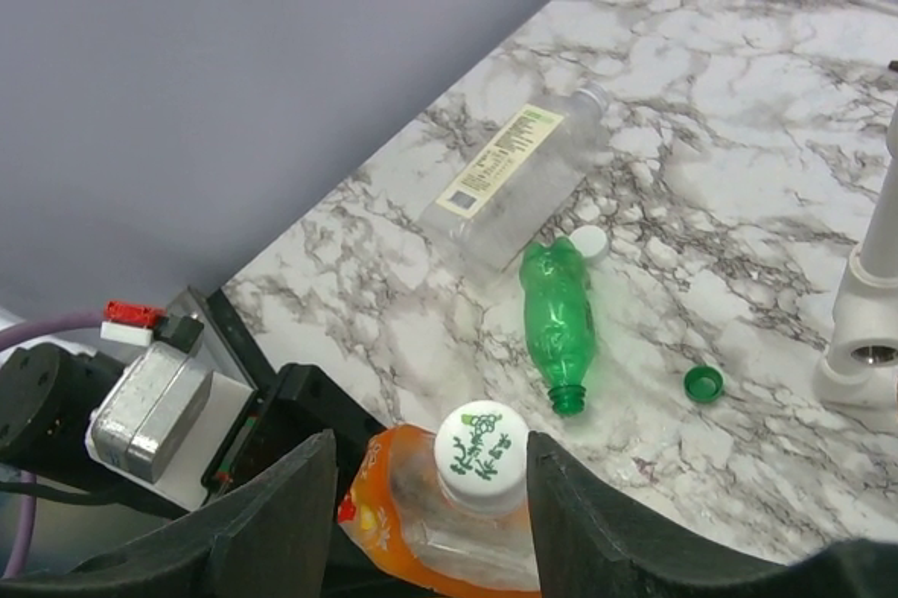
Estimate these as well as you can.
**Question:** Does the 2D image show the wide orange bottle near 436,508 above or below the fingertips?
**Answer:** Below.

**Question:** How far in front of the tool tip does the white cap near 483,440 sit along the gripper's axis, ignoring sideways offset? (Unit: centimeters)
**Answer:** About 1.3 centimetres.

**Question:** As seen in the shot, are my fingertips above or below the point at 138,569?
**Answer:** Above.

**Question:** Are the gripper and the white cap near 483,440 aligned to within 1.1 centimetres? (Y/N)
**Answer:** N.

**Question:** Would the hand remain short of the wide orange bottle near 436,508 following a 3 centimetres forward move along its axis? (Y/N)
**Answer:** N.

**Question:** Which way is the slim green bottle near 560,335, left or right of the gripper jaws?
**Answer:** Right.

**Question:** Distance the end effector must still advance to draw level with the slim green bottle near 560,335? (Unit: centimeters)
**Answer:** About 26.5 centimetres.

